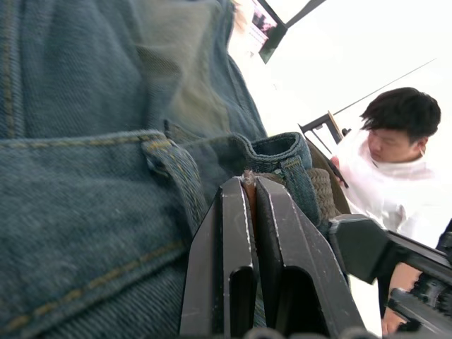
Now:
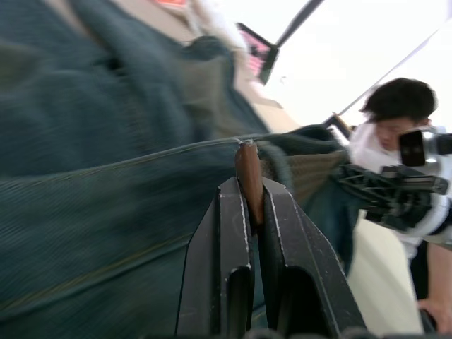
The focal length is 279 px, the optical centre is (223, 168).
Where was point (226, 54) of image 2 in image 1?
[224, 3]
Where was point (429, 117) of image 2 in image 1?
[427, 137]
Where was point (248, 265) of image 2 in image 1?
on the gripper
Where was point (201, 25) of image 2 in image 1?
out of view
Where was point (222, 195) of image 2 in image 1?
on the gripper
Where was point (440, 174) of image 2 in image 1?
out of view
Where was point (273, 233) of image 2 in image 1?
on the gripper
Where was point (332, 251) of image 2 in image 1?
on the gripper
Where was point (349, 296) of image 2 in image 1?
on the gripper
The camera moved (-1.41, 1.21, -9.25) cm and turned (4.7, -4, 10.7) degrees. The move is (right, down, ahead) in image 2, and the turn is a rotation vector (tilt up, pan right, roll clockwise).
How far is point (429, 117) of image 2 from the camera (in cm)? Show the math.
Same point in image 1: (427, 137)
Lens distortion: too large to triangulate
Depth ≈ 86.9 cm
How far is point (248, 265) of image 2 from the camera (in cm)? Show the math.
Same point in image 1: it moves with the camera, so can't triangulate
Depth ≈ 6.0 cm
